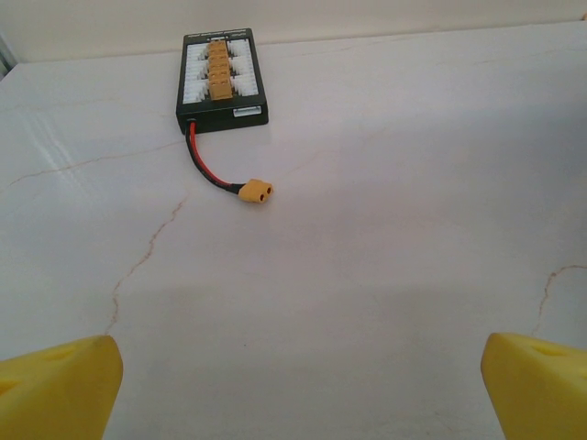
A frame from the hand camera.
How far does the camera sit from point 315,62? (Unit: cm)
About 33.8 centimeters.
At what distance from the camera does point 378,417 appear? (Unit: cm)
Around 14.1 centimeters.
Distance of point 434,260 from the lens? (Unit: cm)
That's 18.8 centimeters.
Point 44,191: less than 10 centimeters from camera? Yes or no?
No
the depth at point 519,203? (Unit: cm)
21.1 centimeters or so.
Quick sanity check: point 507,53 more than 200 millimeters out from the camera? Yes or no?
Yes
